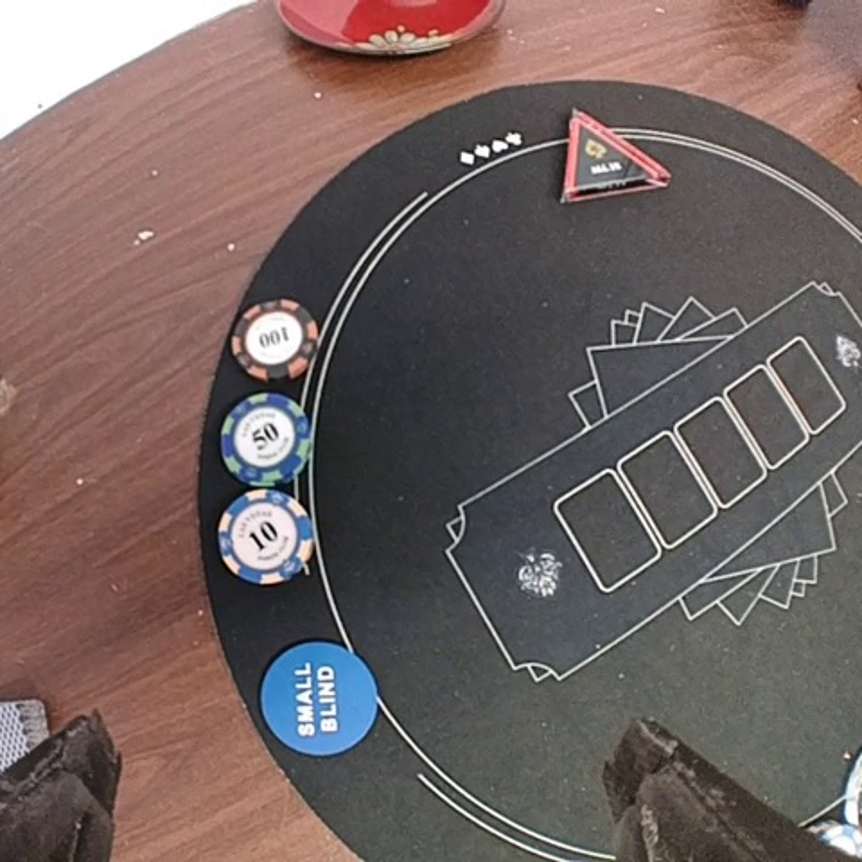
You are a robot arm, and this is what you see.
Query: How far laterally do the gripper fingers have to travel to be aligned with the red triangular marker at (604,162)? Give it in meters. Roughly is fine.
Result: Right: 0.13 m
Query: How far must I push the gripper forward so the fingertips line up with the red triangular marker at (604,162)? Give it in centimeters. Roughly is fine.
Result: 27 cm
